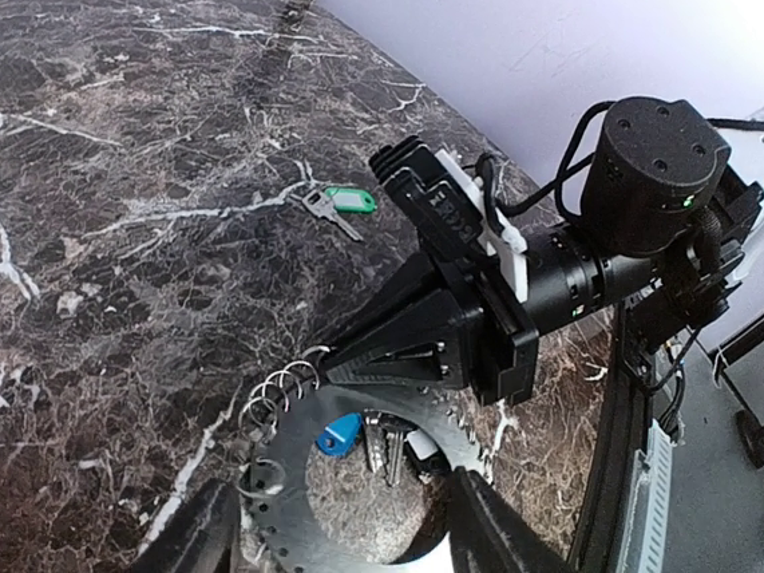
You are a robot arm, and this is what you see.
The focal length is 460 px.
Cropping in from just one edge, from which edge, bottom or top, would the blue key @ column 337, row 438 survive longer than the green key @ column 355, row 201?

top

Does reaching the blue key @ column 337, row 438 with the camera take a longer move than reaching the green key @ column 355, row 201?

no

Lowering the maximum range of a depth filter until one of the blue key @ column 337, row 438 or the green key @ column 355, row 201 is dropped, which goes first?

the green key

